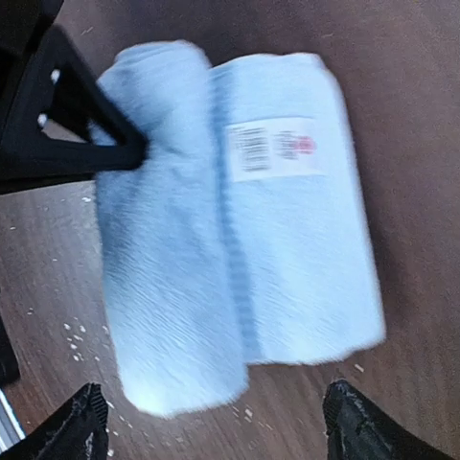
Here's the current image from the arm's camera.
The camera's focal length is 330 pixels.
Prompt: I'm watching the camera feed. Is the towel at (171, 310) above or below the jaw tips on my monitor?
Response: In the photo, the towel at (171, 310) is above the jaw tips.

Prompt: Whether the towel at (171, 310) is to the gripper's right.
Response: no

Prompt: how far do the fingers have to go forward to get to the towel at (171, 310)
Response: 4.9 centimeters or so.

